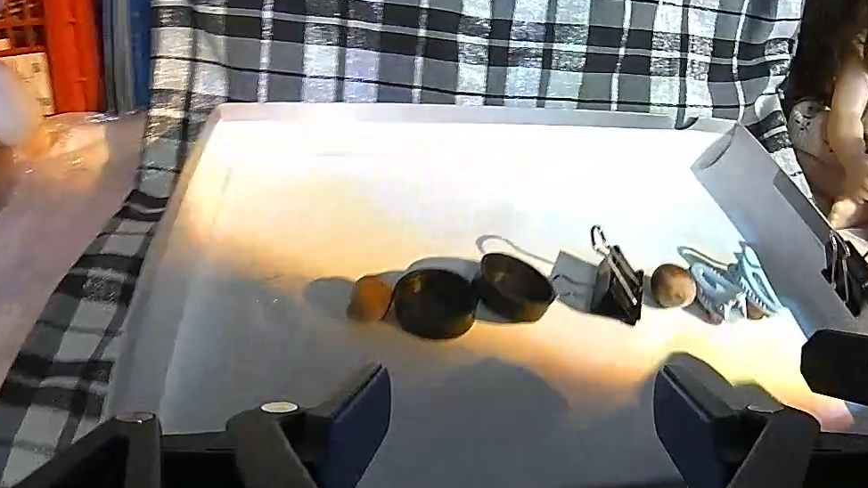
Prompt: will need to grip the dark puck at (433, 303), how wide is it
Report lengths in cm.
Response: 3.3 centimetres

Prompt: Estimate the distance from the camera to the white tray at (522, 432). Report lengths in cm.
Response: 22.6 centimetres

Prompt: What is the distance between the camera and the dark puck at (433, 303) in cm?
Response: 26.0 centimetres

